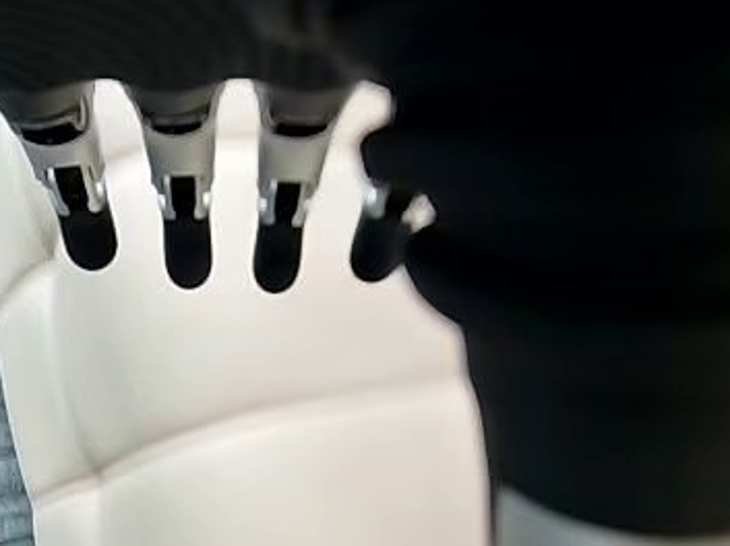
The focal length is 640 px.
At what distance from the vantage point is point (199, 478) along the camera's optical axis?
1.153 feet

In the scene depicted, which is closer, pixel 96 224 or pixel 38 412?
pixel 96 224

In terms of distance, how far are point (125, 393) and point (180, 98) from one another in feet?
1.18

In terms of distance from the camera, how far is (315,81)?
9.5 cm

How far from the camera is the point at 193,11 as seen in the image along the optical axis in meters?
0.07

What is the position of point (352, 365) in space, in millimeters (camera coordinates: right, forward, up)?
(-7, 380, -54)

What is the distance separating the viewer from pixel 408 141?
0.06 meters

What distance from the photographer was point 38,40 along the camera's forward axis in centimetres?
8.1

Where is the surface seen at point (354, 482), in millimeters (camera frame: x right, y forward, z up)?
(-5, 351, -118)

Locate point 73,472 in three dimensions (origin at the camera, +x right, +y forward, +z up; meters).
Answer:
(-0.229, 0.471, -0.155)

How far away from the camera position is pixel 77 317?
0.47 meters

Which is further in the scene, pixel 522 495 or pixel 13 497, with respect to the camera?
pixel 13 497

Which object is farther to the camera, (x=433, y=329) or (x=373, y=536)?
(x=433, y=329)

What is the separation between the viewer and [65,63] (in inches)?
3.37

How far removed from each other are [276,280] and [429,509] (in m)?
0.24

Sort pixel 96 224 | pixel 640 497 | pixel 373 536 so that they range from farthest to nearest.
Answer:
1. pixel 373 536
2. pixel 96 224
3. pixel 640 497

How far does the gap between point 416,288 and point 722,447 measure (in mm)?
30

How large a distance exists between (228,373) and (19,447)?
1.075 feet

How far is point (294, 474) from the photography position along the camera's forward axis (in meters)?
0.34

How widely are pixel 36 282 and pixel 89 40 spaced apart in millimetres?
539

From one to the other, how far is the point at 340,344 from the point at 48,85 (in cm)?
29.7

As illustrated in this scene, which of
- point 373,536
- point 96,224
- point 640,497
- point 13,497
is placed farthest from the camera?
point 13,497

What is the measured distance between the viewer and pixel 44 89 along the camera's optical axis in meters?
0.10
